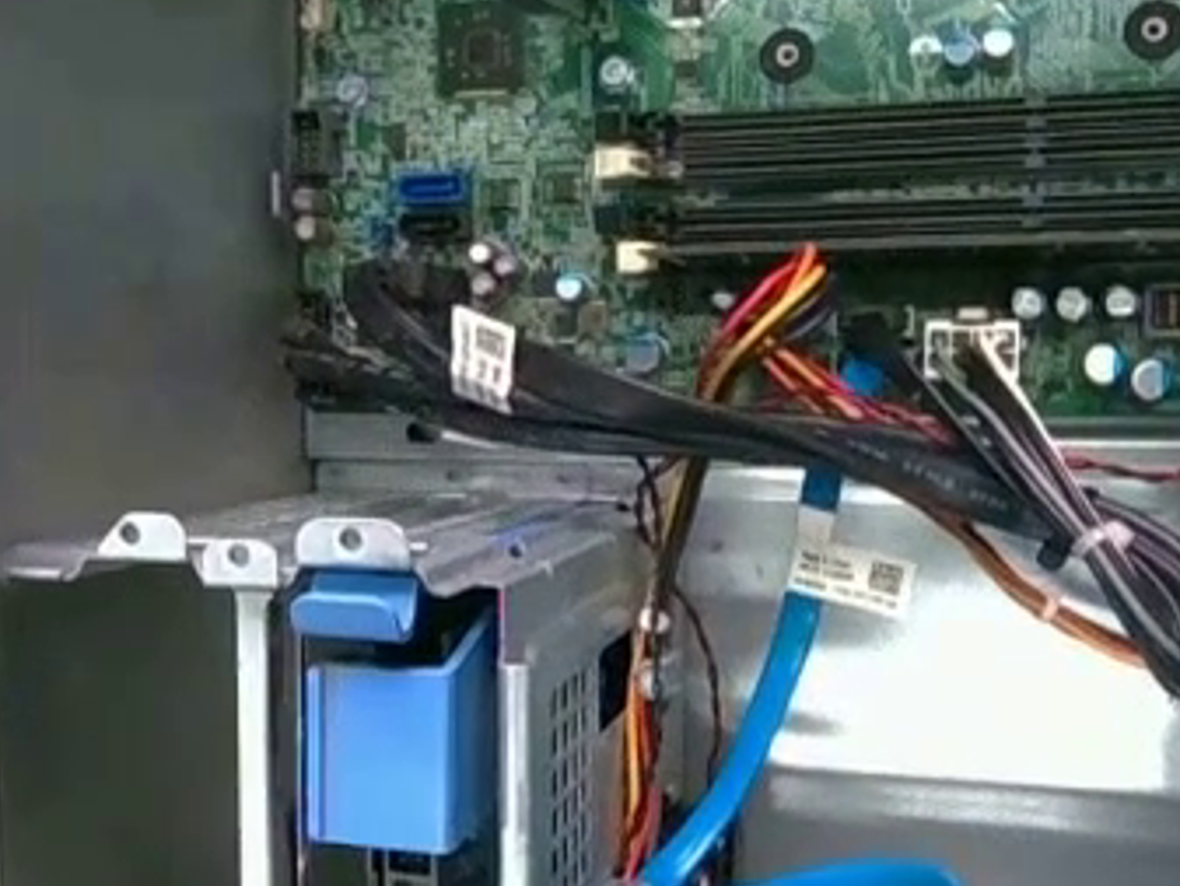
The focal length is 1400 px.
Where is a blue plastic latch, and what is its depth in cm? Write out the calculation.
Location: (355, 607)
Edges: (292, 607), (418, 607)
Span in the image = 418 - 292 = 126 px
Real span ~ 1.7 cm
Distance from the camera = focal length * real span / span in the image = 1400 * 1.7 / 126 = 18.9 cm
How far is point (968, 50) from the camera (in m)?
0.29
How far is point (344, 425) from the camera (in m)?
0.36
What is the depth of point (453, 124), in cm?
33.4
